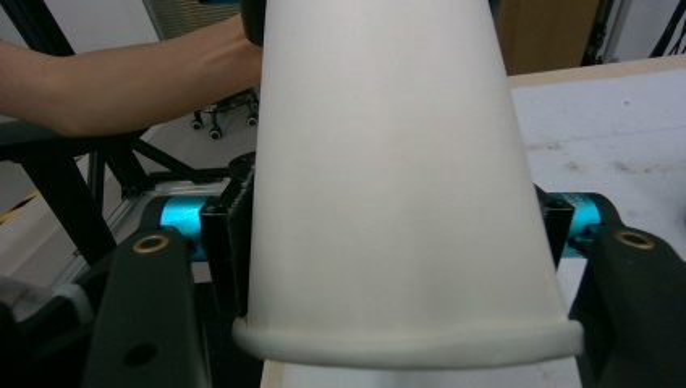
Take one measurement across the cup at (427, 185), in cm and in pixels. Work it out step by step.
True span ≈ 6.1 cm
Endpoints: (254, 185), (533, 185)
Span in the image = 533 − 254 = 279 px
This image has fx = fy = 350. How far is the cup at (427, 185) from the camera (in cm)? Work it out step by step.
Depth = focal length × true span ÷ span in the image = 350 × 6.1 ÷ 279 = 7.7 cm
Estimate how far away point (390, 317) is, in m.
0.06
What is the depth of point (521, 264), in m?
0.07
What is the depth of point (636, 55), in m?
1.65
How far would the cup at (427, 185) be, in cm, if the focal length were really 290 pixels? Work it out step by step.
Depth = focal length × true span ÷ span in the image = 290 × 6.1 ÷ 279 = 6.3 cm
